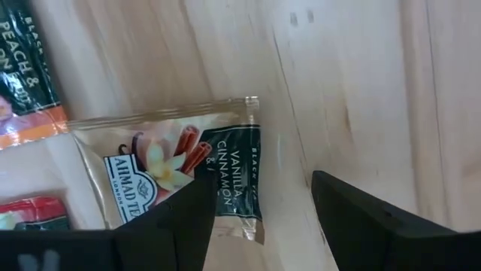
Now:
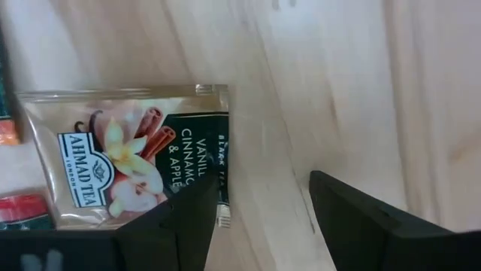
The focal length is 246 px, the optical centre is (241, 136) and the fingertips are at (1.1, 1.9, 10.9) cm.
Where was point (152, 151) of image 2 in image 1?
[191, 166]
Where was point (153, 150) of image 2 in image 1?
[192, 164]
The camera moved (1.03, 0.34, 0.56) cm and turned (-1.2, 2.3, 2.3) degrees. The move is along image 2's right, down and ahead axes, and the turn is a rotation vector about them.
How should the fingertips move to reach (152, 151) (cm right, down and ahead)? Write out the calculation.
Match in image 1: (191, 166)
Lens distortion: small
Without the rotation = (191, 166) rotated by (1.2, -2.3, -2.3) degrees = (182, 163)
Disparity in x = 182 - 152 = 30 px
Pixels from centre = 182 - 241 = -59 px
Depth = (focal length * move right - pixels from centre * move ahead) / disparity = (246 * 1.03 - (-59) * 0.56) / 30 = (253.38 - (-33.04)) / 30 = 286.42 / 30 = 9.5 cm
Right of the camera = (x - centre x) * depth / focal length = (152 - 241) * 9.5 / 246 = -3.4 cm
Down from the camera = (y - centre y) * depth / focal length = (151 - 136) * 9.5 / 246 = 0.6 cm
From the fingertips = (right, down, depth) - fingertips = (-3.4, 0.6, 9.5) - (1.1, 1.9, 10.9) = (-4.5, -1.3, -1.4) cm
Would the fingertips close on that exact spot? maybe
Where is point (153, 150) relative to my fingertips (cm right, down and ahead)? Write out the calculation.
Match in image 1: (192, 164)
Lens distortion: small
Without the rotation = (192, 164) rotated by (1.2, -2.3, -2.3) degrees = (183, 161)
Disparity in x = 183 - 153 = 30 px
Pixels from centre = 183 - 241 = -58 px
Depth = (focal length * move right - pixels from centre * move ahead) / disparity = (246 * 1.03 - (-58) * 0.56) / 30 = (253.38 - (-32.48)) / 30 = 285.86 / 30 = 9.5 cm
Right of the camera = (x - centre x) * depth / focal length = (153 - 241) * 9.5 / 246 = -3.4 cm
Down from the camera = (y - centre y) * depth / focal length = (150 - 136) * 9.5 / 246 = 0.5 cm
From the fingertips = (right, down, depth) - fingertips = (-3.4, 0.5, 9.5) - (1.1, 1.9, 10.9) = (-4.5, -1.4, -1.4) cm
Would the fingertips close on that exact spot? maybe
